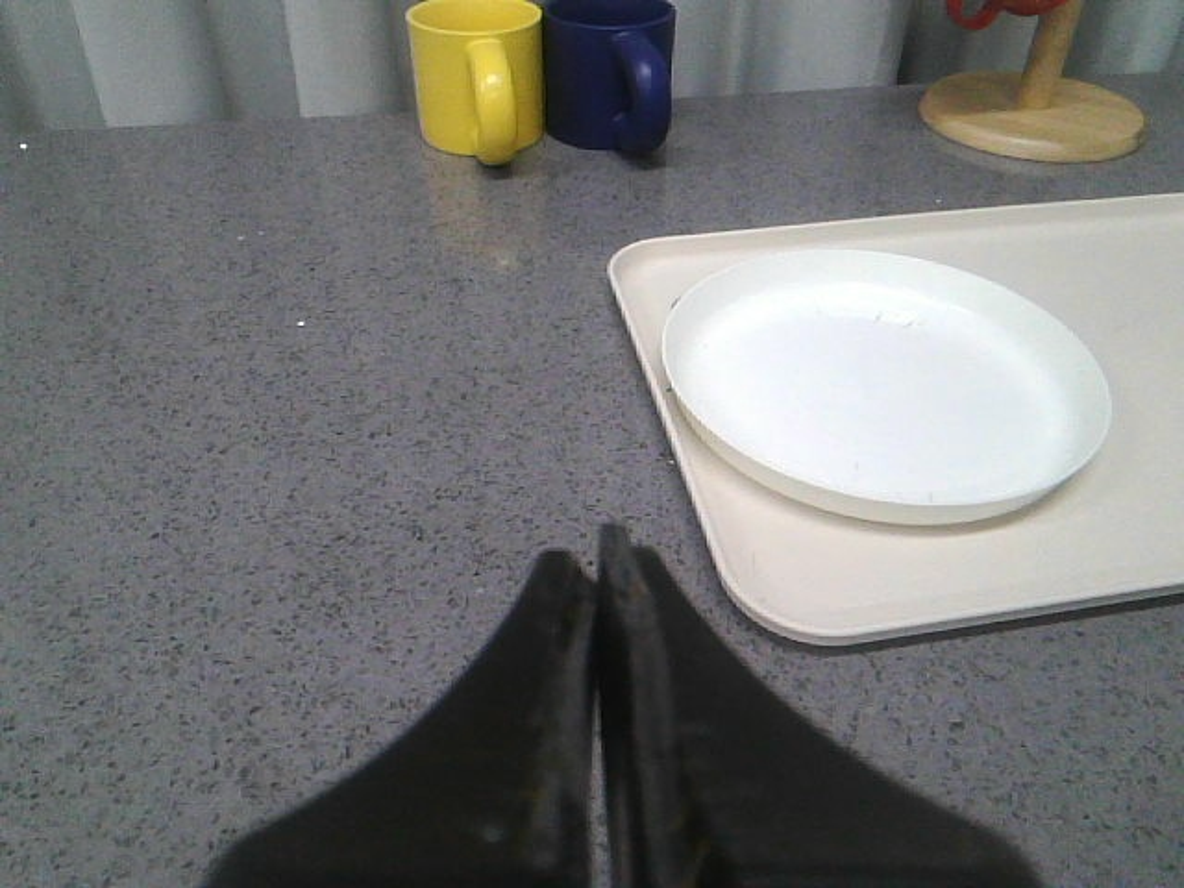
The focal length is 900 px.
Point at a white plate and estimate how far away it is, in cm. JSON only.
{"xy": [881, 387], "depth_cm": 40.4}
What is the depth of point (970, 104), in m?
0.650
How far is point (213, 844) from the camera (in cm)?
24.9
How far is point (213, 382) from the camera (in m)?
0.411
